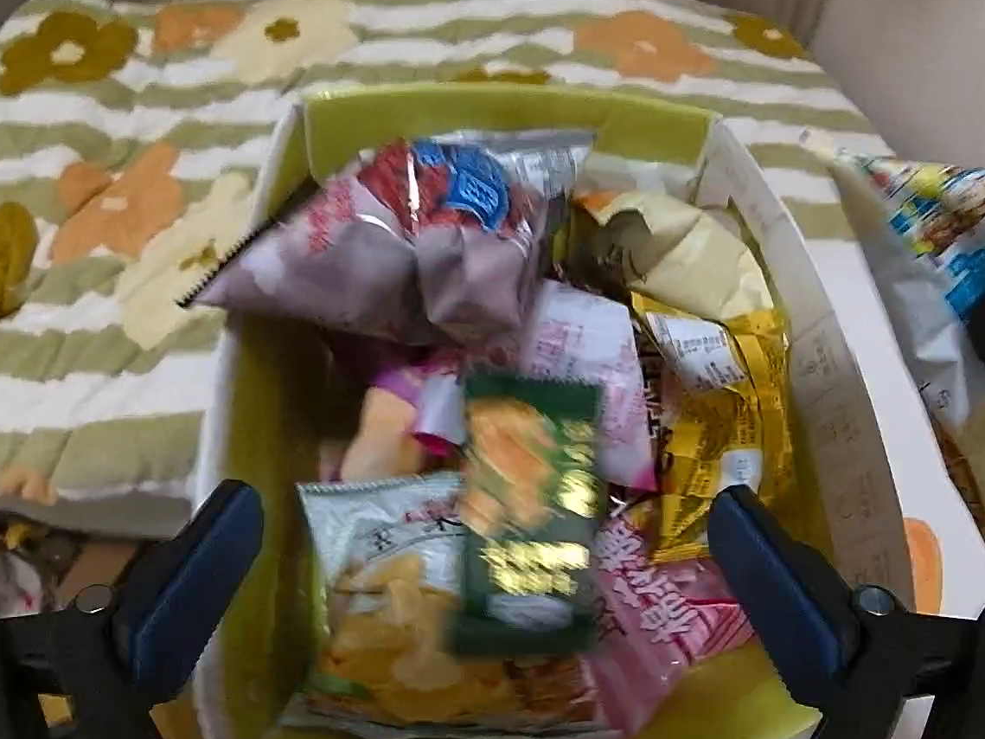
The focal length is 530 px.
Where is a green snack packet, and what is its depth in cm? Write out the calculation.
Location: (533, 496)
Edges: (460, 514), (597, 522)
Size in pixels = sqrt((597 - 460)^2 + (522 - 514)^2) = 137 px
True size: about 4.3 cm
Distance from the camera = focal length * true size / size in pixels = 530 * 4.3 / 137 = 16.6 cm
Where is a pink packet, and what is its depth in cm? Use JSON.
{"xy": [662, 617], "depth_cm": 17.8}
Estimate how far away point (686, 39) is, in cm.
91.4
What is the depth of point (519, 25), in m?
0.874
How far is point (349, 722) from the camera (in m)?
0.142
